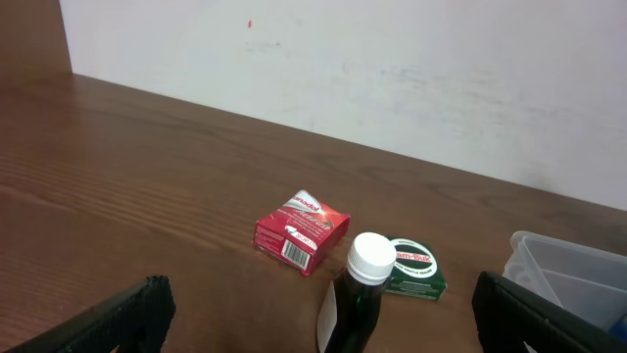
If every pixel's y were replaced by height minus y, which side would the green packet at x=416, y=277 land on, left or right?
Right

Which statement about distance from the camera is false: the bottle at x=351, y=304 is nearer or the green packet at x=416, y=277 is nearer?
The green packet is nearer

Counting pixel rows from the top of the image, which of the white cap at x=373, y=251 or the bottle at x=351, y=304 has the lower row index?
The white cap

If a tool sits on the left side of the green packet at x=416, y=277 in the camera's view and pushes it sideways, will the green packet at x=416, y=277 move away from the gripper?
Yes

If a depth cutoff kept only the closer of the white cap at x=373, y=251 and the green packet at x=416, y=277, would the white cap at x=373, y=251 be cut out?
No

